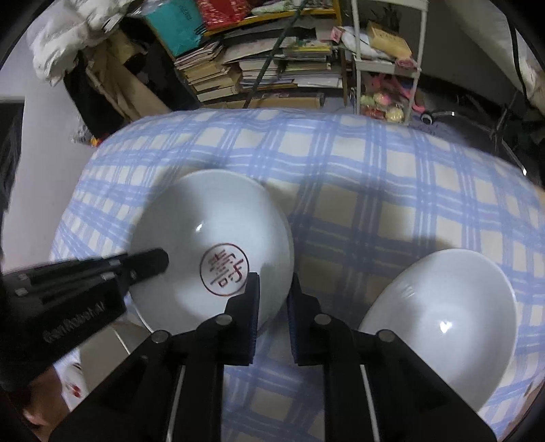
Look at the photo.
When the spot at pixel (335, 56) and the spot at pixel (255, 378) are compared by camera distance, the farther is the spot at pixel (335, 56).
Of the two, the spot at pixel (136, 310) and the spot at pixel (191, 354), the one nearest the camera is the spot at pixel (191, 354).
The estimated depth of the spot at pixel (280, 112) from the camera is 22.6 cm.
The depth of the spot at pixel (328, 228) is 14.9 cm.
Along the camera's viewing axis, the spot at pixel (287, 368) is 12.0 cm out.
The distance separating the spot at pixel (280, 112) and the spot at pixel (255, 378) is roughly 26.8 cm.
